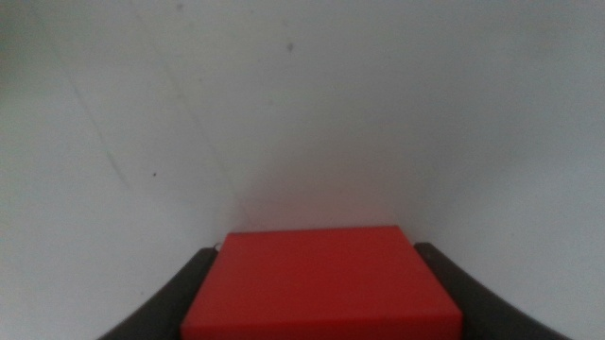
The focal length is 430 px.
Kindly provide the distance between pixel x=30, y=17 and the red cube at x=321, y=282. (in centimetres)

10.3

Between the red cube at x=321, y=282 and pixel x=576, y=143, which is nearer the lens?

red cube at x=321, y=282

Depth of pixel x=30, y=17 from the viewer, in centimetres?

11.4

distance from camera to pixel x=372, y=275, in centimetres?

10.0

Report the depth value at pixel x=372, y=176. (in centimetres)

12.6

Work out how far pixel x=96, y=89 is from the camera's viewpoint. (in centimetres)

11.8

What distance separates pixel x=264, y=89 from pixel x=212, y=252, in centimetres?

4.7

